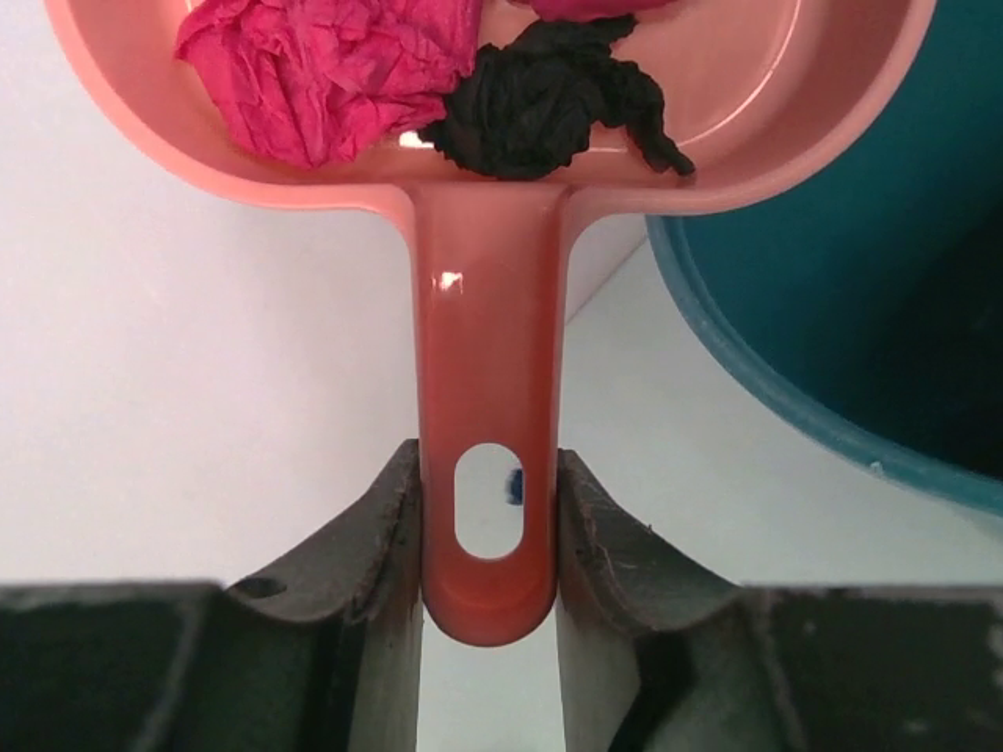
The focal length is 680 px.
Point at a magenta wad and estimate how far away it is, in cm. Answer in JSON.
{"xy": [317, 71], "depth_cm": 12.4}
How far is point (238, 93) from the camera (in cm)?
12.4
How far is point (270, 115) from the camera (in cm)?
12.5
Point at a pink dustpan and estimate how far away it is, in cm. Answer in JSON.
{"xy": [486, 361], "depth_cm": 11.9}
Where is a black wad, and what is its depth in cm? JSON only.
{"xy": [546, 110], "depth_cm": 12.6}
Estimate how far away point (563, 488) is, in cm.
11.9
